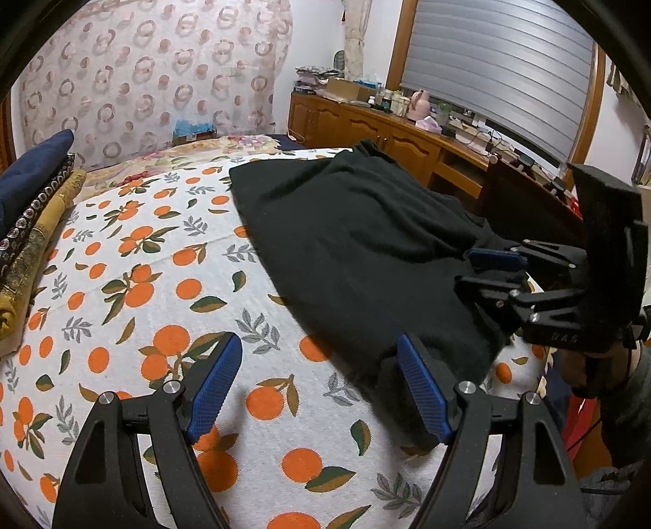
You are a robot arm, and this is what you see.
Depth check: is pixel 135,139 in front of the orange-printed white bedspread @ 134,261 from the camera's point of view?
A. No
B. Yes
A
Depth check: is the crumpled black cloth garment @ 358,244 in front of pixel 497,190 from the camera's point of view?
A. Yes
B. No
A
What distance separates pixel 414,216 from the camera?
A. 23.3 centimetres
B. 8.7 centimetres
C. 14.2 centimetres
A
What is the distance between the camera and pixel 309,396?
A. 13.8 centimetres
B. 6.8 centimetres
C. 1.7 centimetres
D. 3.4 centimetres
A
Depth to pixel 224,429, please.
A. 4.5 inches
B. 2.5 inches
A
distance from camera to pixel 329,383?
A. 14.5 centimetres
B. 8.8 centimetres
A
